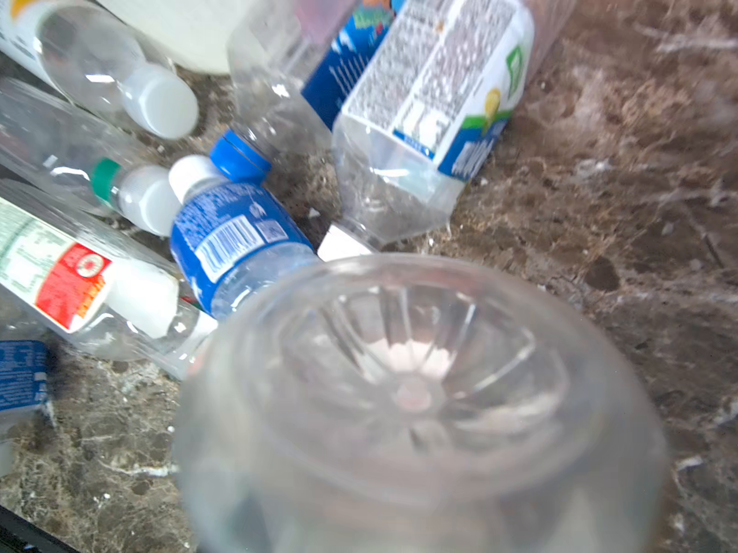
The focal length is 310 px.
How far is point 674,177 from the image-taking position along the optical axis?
0.486 ft

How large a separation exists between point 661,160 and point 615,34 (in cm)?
7.4

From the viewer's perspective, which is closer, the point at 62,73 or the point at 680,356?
the point at 680,356

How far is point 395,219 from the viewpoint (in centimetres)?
15.0

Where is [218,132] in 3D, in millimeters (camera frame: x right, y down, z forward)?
(-115, -104, 254)

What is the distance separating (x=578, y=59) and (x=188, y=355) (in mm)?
273

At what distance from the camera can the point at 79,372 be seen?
265 mm

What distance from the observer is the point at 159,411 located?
234 mm

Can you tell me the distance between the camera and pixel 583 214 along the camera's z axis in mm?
160

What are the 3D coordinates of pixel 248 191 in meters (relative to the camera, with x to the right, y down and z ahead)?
(-0.063, -0.042, 0.172)

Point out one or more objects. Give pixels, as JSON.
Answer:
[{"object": "clear bottle", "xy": [414, 407]}]

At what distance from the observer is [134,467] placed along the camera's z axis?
0.767ft

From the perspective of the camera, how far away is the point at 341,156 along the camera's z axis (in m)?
0.14

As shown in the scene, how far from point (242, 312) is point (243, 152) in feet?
0.30

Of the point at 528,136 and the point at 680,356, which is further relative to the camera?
the point at 528,136

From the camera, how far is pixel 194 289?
0.541 ft

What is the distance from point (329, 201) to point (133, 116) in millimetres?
141

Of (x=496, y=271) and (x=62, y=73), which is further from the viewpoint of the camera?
(x=62, y=73)
